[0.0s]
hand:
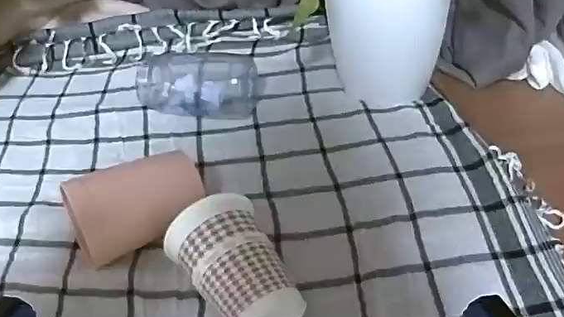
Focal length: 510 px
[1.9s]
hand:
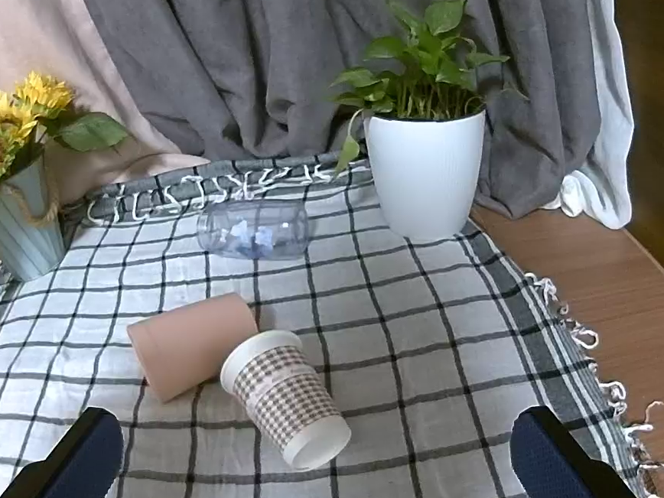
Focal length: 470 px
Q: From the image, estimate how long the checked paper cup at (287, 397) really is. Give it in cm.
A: 10.9
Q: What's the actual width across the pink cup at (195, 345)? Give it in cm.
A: 6.9
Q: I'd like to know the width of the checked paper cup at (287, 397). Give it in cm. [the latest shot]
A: 6.0
